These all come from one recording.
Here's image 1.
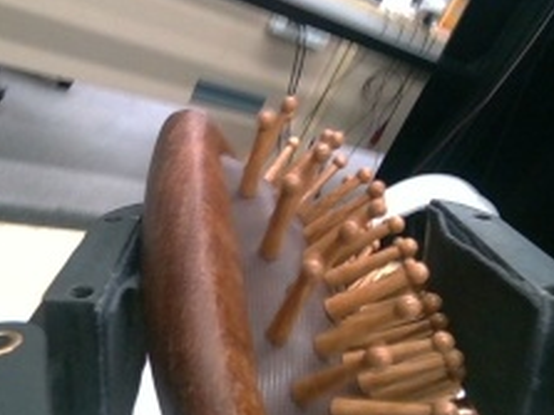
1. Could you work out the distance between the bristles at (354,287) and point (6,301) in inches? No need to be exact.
9 inches
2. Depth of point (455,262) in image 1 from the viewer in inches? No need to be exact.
4 inches
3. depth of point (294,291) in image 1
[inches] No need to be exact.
4 inches
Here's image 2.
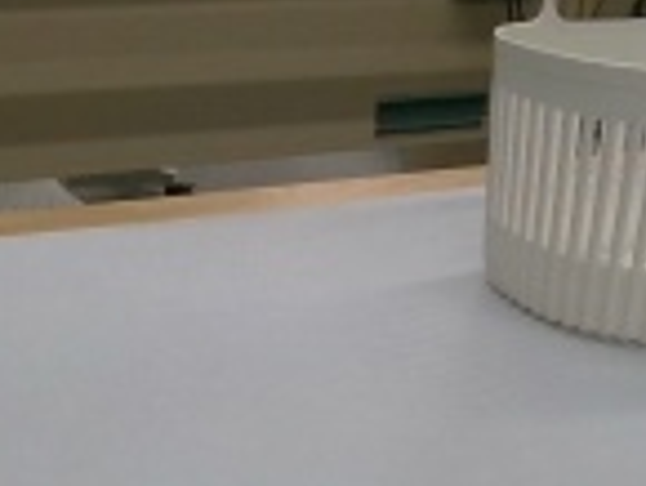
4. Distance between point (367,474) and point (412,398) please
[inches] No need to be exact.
2 inches
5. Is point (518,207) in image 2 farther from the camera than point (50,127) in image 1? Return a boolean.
false
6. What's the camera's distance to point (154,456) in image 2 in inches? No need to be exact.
11 inches
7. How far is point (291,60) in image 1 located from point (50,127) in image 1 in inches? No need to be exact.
31 inches
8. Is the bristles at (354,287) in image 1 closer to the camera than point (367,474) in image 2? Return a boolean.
true
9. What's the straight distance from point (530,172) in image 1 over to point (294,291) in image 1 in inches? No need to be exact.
60 inches
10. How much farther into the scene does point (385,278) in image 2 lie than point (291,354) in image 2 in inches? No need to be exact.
3 inches
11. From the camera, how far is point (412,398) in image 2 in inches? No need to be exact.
12 inches
